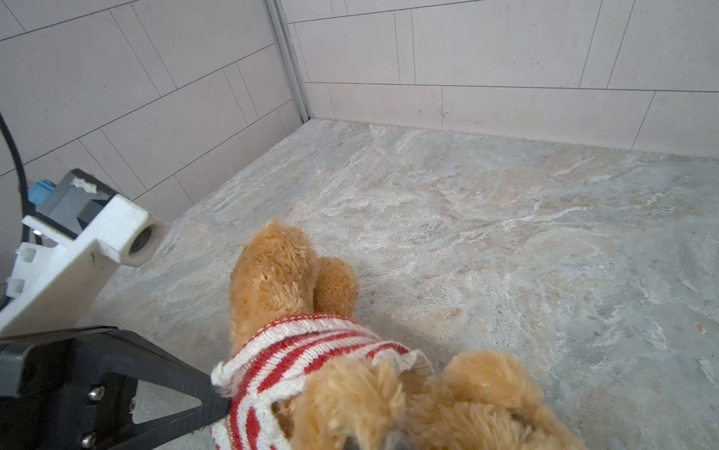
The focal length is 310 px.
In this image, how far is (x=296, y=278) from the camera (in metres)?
0.219

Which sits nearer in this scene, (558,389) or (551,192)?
(558,389)

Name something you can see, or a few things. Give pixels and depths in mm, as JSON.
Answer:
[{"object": "sweater", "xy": [304, 346], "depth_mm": 155}]

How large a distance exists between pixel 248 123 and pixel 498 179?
0.596 meters

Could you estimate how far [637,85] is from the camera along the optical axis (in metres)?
0.472

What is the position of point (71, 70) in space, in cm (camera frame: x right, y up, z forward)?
(-46.5, 23.1, 53.7)

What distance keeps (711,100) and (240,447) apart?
66.8cm

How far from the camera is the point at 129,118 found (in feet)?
1.983

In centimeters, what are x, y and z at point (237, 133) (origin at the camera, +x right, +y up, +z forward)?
(-29.2, 19.9, 77.1)

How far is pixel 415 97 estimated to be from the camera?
694mm

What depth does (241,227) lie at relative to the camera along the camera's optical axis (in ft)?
1.816

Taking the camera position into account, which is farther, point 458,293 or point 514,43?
point 514,43

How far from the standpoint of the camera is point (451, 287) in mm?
365

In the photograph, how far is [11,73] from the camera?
1.604 feet

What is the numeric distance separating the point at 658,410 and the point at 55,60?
2.838ft

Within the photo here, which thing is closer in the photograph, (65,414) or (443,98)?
(65,414)

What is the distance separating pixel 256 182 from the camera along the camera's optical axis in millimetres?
663

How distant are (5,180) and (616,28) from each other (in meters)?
0.924
